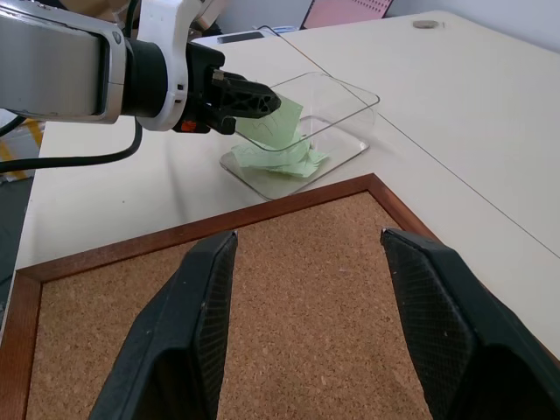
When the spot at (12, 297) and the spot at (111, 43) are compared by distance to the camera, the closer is the spot at (111, 43).
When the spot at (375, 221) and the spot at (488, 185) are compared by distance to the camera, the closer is the spot at (375, 221).
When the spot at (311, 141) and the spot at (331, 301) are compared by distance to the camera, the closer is the spot at (331, 301).
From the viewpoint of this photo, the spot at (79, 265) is 9.8 inches away.
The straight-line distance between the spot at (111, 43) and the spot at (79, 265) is 6.1 inches.
